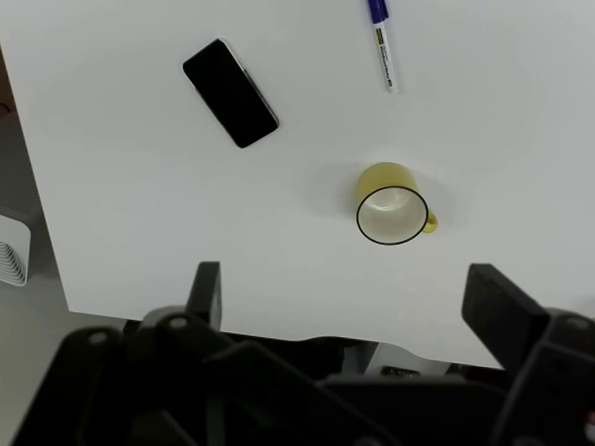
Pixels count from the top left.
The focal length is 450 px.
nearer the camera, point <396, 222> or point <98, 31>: point <98, 31>
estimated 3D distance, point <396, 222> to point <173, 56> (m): 0.400
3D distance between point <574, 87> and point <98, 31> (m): 0.631
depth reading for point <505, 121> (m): 0.648
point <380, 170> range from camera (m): 0.668
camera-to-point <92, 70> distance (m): 0.629
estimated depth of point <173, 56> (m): 0.613
